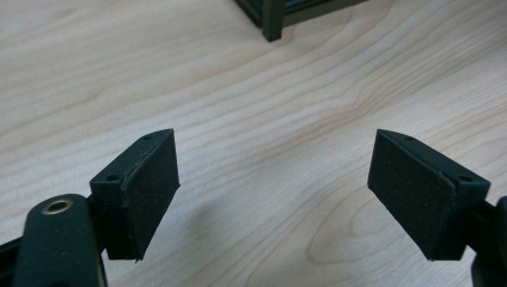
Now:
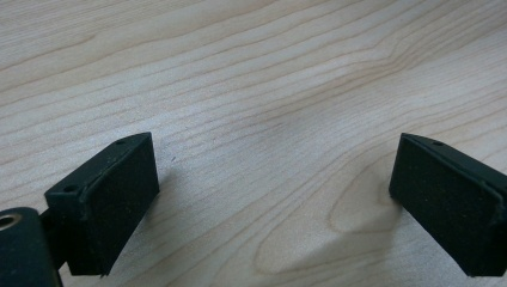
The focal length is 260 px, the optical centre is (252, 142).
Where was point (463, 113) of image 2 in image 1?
hidden
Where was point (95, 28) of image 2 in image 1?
[97, 87]
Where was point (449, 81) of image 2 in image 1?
[405, 123]
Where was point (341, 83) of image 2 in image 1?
[314, 128]
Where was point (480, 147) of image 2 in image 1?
hidden
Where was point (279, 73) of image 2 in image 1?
[260, 122]
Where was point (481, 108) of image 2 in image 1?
[433, 145]
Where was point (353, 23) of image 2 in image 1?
[322, 75]
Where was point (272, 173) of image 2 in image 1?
[256, 213]
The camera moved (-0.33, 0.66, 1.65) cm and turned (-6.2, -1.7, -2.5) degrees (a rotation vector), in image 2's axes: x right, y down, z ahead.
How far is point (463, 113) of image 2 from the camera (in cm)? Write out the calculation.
In image 1: hidden, so can't triangulate
Depth ≈ 11.2 cm
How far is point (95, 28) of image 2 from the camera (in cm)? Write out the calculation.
In image 1: (97, 87)
Lens distortion: small
With the camera's turn undone = (97, 87) rotated by (6.2, 1.7, 2.5) degrees = (106, 51)
Disparity in y = 51 − 28 = 23 px
Pixels from centre = 51 − 142 = -91 px
Depth = (focal length × move down − pixels from centre × move ahead) / disparity = (260 × 0.66 − (-91) × 1.65) / 23 = (171.6 − (-150.15)) / 23 = 321.75 / 23 = 14.0 cm
